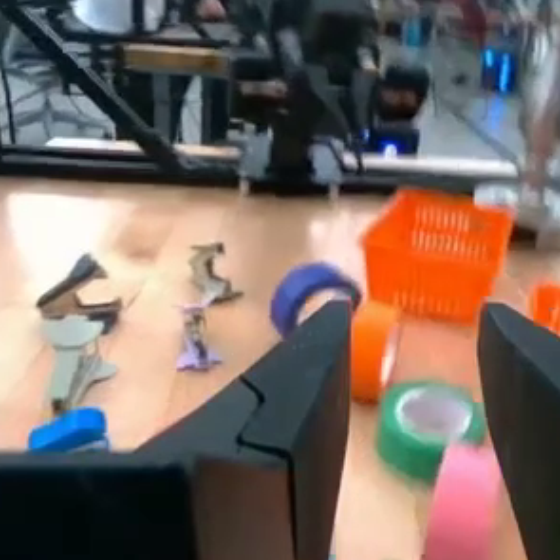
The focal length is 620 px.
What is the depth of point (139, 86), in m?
2.10
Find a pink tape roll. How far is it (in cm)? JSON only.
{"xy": [462, 522], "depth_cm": 24.7}
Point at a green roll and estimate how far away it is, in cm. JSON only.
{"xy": [431, 416], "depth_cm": 36.1}
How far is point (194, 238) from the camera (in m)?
0.61
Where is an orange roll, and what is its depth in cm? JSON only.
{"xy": [376, 319], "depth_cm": 38.2}
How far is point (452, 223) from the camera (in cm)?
61.1
